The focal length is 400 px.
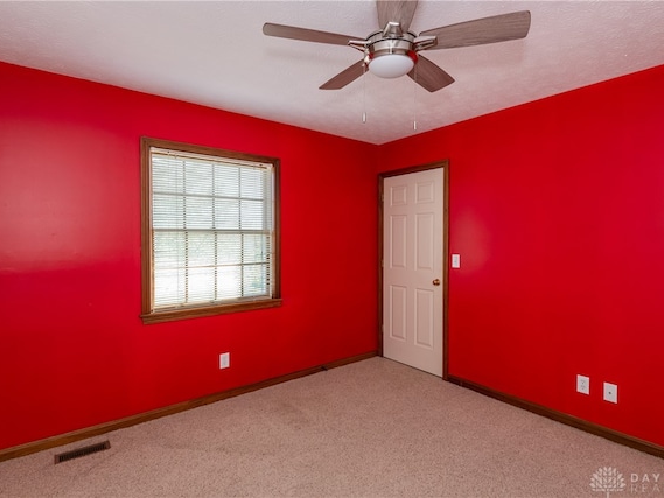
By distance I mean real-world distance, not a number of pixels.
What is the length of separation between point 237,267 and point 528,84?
2635mm

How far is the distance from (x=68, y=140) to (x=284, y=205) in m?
1.66

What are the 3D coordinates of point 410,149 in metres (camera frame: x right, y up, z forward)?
(0.80, 1.01, 4.00)

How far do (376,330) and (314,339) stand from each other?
2.77 feet

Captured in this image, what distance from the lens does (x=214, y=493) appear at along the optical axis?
83.7 inches

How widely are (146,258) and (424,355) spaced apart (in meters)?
2.68

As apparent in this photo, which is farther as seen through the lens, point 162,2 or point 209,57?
point 209,57

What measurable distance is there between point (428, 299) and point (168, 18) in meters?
3.08

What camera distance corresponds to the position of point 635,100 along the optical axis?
2.47 metres

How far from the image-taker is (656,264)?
7.88ft

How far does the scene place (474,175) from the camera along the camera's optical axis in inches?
135

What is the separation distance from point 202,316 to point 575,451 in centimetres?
279

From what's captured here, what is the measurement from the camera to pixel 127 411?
2.89 meters

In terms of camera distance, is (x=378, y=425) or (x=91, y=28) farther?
(x=378, y=425)

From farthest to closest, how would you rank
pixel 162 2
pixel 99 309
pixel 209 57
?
pixel 99 309 > pixel 209 57 > pixel 162 2

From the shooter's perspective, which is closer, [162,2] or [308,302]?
[162,2]

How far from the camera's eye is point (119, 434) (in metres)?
2.77

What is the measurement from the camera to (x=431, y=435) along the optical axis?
2.69m

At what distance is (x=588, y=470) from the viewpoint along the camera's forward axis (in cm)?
227

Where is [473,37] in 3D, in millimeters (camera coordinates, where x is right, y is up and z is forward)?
(573, 855, 1583)

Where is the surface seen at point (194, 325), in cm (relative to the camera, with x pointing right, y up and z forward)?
(-109, -61, 318)

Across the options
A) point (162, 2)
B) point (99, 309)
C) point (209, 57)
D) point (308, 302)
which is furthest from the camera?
point (308, 302)

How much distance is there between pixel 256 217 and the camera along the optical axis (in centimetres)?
355
